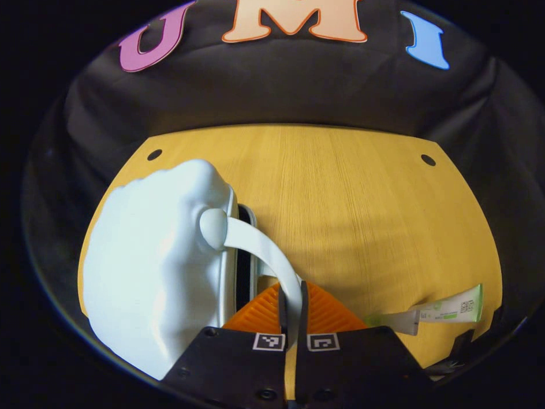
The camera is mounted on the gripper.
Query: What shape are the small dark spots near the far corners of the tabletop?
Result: Round or oval
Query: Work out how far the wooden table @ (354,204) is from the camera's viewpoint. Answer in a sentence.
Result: The photo places the wooden table @ (354,204) at a depth of 291 mm.
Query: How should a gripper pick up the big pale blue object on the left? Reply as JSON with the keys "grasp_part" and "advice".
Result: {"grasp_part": "curved handle", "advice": "Close the fingers firmly around the handle and lift slowly so the bulky body does not swing."}
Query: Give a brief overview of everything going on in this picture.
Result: A gripper with orange fingers is at the curved handle of a bulky pale blue case on a light wooden table. A white and green tube-like item lies on the right side of the table. Behind it hangs a dark cloth with colourful letters along the top.
